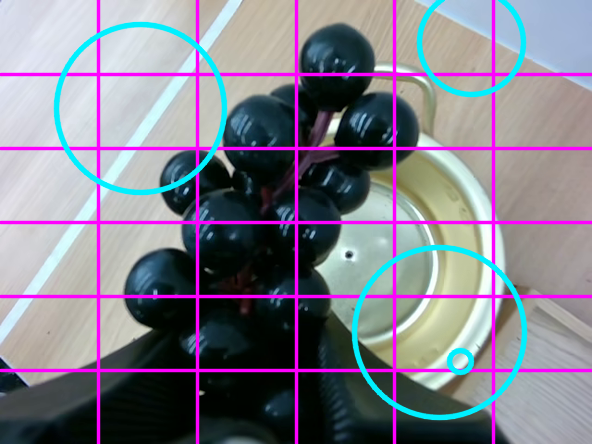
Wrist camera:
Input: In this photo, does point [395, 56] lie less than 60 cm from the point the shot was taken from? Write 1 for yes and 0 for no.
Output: 1
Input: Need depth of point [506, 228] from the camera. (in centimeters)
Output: It's roughly 25.6 cm from the lens.
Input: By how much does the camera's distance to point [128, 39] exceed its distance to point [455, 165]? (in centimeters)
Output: 13.6 cm more distance.
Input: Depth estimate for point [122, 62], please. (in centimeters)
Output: 32.9 cm, roughly.
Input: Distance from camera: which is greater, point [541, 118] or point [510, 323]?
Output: That would be point [541, 118].
